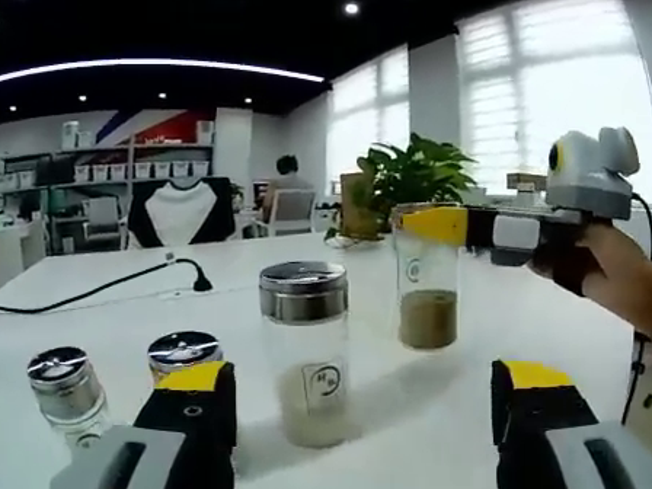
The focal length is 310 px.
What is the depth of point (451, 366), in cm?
28.0
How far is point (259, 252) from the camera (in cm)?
89.1
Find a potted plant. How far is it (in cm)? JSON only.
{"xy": [425, 171], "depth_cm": 86.0}
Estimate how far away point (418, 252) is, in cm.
23.6
